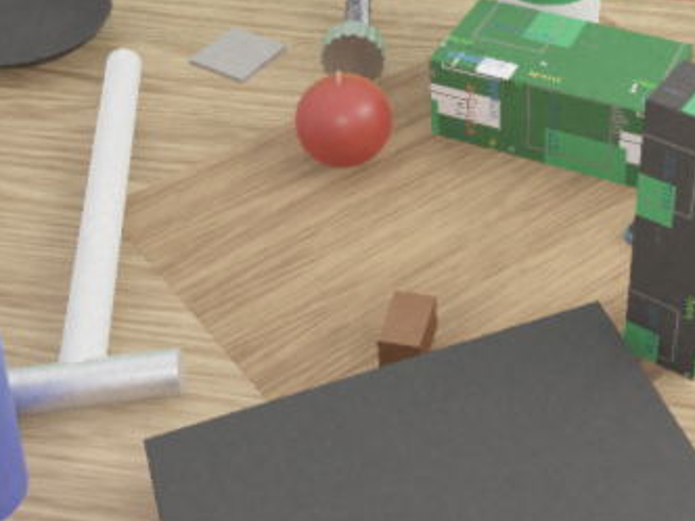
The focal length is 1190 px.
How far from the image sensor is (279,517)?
587mm

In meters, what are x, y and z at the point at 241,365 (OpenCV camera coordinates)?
(-0.059, 0.059, 0.703)

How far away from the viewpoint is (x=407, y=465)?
0.601 metres

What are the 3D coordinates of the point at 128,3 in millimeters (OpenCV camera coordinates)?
(-182, -216, 1005)

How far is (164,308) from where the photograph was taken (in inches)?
29.25

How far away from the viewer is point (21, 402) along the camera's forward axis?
0.676 metres

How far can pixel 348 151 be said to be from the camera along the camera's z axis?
0.789 m

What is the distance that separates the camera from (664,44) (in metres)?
0.787

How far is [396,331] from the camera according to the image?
2.217ft

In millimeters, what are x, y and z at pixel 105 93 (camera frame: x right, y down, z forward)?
(-172, -121, 872)

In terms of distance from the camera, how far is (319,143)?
0.789 meters

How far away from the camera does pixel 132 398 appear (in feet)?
2.232
